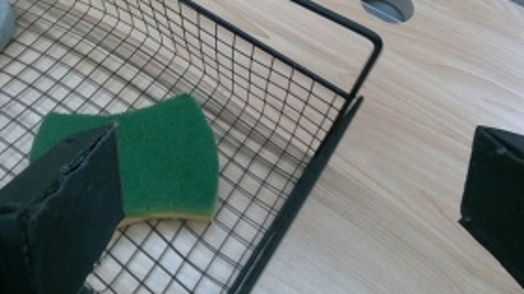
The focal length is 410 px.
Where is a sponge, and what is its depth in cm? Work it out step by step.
Location: (141, 154)
Edge pixels: (123, 112), (125, 223)
Size in pixels = √((125 − 123)² + (223 − 112)²) = 111 px
True size ≈ 6.3 cm
Depth = focal length × true size ÷ size in pixels = 410 × 6.3 ÷ 111 = 23.3 cm
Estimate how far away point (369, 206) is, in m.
0.26
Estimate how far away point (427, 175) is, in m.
0.27
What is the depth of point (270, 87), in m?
0.29
